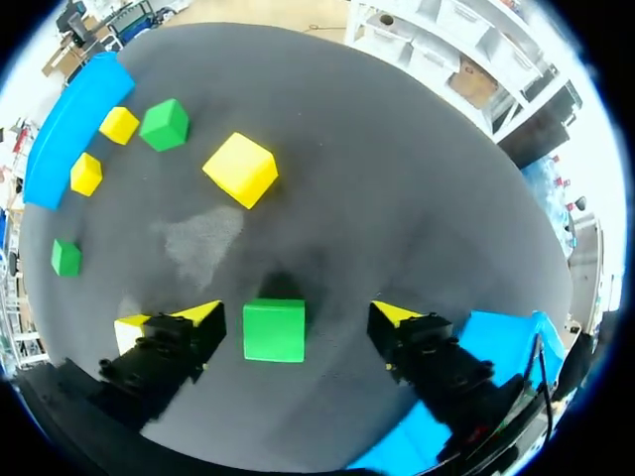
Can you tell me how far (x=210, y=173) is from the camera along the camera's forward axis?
10.3 centimetres

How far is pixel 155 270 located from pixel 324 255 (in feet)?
0.399

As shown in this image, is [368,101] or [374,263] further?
[368,101]

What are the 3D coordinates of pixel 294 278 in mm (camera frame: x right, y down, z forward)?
(-7, 27, 121)

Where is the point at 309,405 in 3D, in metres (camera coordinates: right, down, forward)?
(0.003, 0.117, 0.106)

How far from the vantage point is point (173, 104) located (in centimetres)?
11.7

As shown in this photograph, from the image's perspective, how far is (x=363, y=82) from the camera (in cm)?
14.7

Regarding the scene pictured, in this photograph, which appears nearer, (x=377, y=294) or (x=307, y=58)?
(x=377, y=294)

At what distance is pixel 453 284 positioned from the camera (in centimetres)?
11.8

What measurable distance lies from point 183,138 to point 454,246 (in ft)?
0.735

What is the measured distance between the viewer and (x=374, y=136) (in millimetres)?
136

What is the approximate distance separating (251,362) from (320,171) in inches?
5.19

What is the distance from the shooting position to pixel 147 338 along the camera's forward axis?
0.057m

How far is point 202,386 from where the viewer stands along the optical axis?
10.8cm

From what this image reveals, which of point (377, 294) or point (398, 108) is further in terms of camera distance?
point (398, 108)

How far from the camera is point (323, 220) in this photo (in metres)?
0.126

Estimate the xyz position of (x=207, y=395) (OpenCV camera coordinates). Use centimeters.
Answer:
(-7.1, 12.0, 10.6)

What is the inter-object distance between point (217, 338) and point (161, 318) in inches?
1.46

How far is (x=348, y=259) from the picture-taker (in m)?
0.122

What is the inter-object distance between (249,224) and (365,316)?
0.091 m

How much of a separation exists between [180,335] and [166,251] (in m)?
0.087
